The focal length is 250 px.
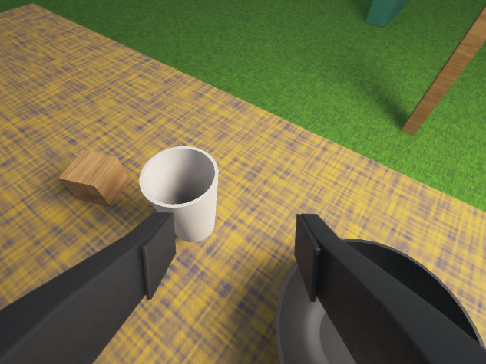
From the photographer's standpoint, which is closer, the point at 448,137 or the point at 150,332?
the point at 150,332

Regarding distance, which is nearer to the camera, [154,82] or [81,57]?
[154,82]

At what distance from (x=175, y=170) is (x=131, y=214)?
0.09 metres

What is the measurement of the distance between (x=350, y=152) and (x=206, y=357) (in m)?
0.31

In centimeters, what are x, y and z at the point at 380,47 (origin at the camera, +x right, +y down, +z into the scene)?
(103.5, -101.2, 190.1)

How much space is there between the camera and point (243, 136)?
0.39 m

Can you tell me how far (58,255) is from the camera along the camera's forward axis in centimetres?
27.1

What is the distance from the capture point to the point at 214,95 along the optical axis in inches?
17.56

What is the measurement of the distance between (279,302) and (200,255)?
10.6 centimetres

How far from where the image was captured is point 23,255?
0.888 feet

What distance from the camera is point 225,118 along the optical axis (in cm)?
40.9

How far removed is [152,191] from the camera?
0.779 feet

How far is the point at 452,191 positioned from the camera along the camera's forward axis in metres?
1.12

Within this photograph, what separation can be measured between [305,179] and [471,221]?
0.20 m

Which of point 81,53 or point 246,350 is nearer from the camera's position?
point 246,350

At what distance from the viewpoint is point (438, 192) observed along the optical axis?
0.33m

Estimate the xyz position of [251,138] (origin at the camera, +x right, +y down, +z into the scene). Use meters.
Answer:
(0.013, -0.066, 0.383)
